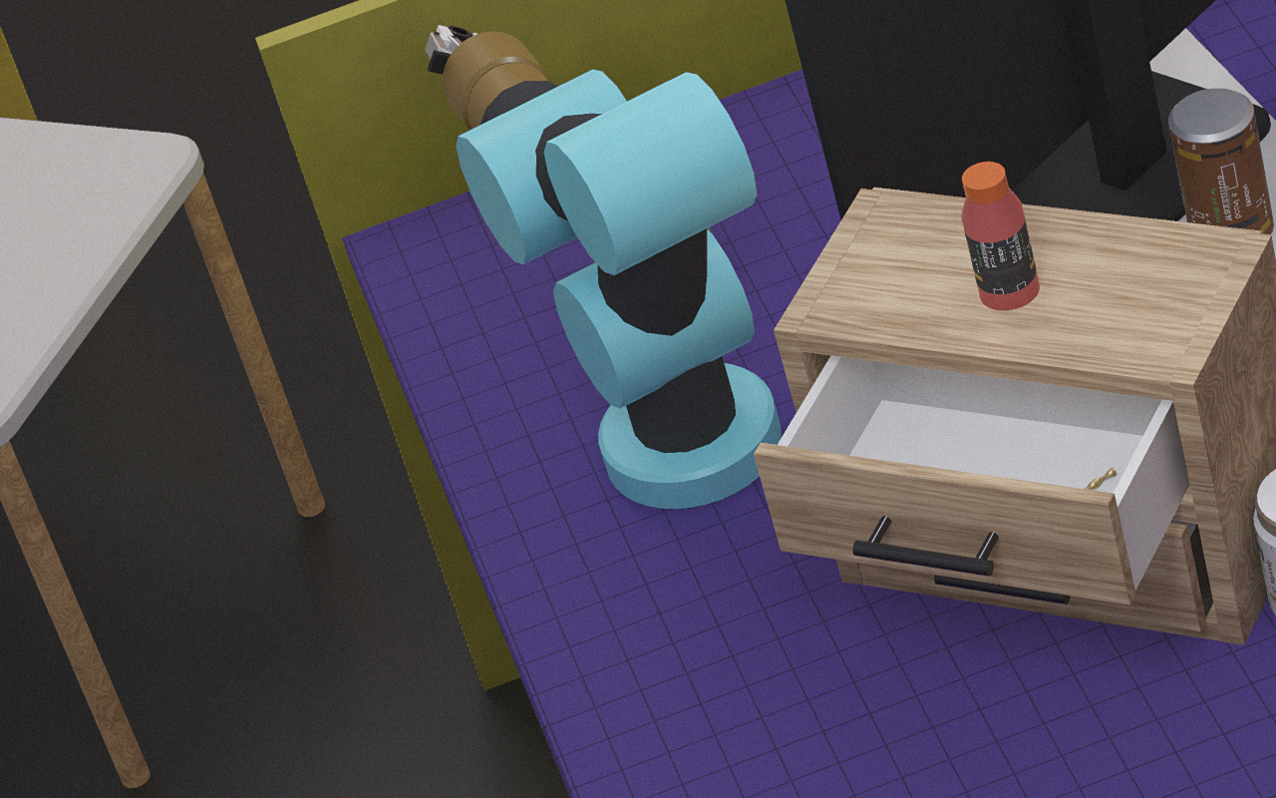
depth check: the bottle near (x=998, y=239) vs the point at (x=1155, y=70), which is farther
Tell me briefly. the point at (x=1155, y=70)
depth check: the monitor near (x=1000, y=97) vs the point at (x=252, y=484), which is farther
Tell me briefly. the point at (x=252, y=484)
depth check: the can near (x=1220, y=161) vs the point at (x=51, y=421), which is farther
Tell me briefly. the point at (x=51, y=421)
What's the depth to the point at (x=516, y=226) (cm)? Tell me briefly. The depth is 327 cm.
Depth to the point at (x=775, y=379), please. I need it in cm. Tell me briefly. Looks like 350 cm.
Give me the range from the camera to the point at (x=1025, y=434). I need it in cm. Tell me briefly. Roughly 318 cm.
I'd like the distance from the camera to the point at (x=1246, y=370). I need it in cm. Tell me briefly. It's 310 cm away.
